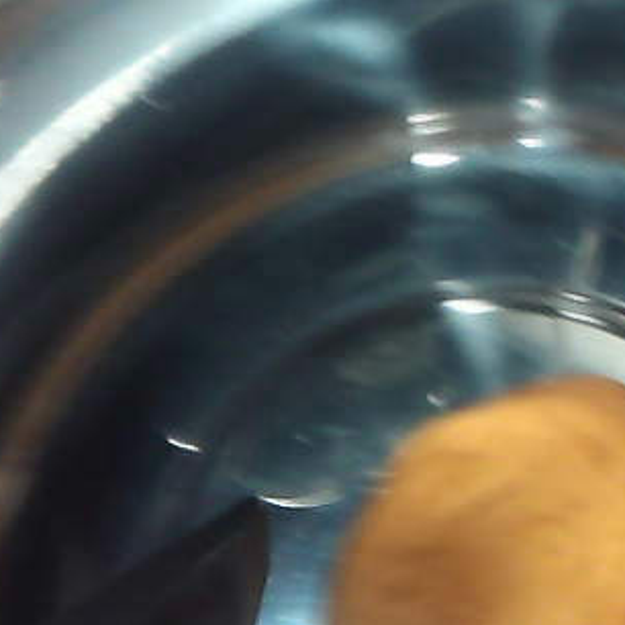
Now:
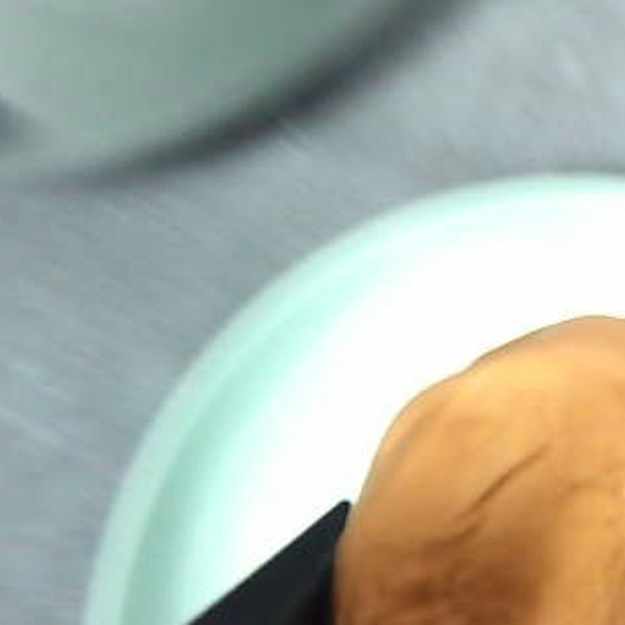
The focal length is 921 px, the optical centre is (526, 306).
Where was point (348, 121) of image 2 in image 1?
out of view
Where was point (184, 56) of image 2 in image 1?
out of view
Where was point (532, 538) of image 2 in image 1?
moved
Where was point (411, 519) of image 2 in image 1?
moved
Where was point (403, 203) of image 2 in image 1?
out of view
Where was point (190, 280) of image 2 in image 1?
out of view
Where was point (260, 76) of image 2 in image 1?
out of view
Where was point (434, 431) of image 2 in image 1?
moved
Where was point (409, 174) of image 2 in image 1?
out of view
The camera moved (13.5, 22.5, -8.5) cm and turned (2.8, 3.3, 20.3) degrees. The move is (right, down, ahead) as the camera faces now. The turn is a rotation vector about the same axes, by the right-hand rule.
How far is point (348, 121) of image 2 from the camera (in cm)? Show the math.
In image 1: out of view, so can't triangulate
Depth ≈ 25.4 cm
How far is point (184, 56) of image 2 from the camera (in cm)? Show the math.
In image 1: out of view, so can't triangulate
Depth ≈ 20.3 cm
